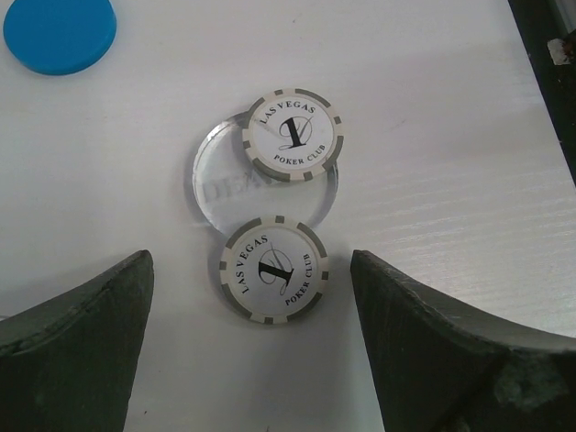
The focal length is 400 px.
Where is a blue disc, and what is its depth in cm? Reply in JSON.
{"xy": [59, 23], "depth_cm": 18.1}
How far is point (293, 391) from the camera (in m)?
0.142
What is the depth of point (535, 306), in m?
0.150
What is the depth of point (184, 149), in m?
0.167
